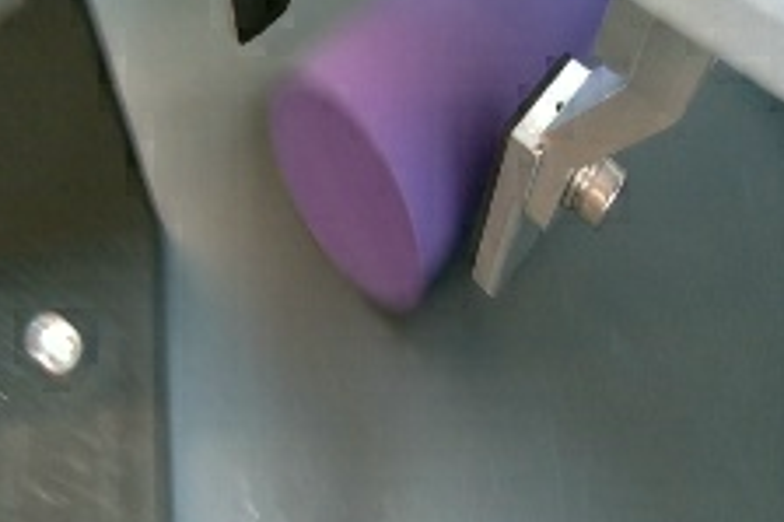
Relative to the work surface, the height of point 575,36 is 3.7 centimeters.
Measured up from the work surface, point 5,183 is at 2.8 centimeters.
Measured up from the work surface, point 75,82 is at 4.8 centimeters.
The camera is 13.2 centimeters above the work surface.
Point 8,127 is 4.2 centimeters above the work surface.
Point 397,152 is 4.6 centimeters above the work surface.
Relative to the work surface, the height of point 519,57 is 4.2 centimeters.
